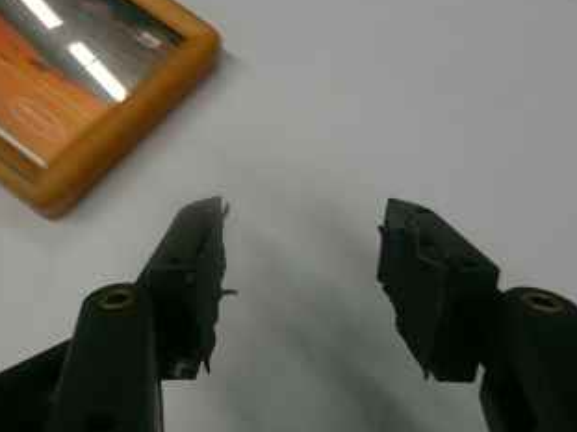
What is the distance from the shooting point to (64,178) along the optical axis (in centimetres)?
15.7

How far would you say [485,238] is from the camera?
0.539 ft

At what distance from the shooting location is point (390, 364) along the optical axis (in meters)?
0.140

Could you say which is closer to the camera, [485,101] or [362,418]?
[362,418]

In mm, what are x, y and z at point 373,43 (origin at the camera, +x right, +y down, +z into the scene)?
(47, -95, 225)

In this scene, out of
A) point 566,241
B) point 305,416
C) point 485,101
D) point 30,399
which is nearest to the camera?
point 30,399

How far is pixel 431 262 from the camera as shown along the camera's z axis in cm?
7.9

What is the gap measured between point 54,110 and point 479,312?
0.569 feet

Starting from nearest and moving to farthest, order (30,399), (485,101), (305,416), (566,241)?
(30,399)
(305,416)
(566,241)
(485,101)

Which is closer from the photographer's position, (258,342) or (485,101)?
(258,342)

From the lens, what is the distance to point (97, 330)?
60 mm

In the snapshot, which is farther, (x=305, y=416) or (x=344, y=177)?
(x=344, y=177)

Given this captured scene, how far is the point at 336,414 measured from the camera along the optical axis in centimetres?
13.2

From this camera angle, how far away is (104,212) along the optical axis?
168 mm

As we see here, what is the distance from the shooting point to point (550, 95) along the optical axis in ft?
0.671

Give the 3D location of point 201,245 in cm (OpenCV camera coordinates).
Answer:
(-1.8, 0.6, 8.1)

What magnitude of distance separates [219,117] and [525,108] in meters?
0.148

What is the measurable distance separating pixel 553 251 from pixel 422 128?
7.4 cm

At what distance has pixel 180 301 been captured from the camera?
0.073 meters

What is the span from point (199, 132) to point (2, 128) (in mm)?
82

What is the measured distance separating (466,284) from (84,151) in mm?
152

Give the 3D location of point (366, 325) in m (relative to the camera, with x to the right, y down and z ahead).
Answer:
(0.028, 0.039, 0.146)
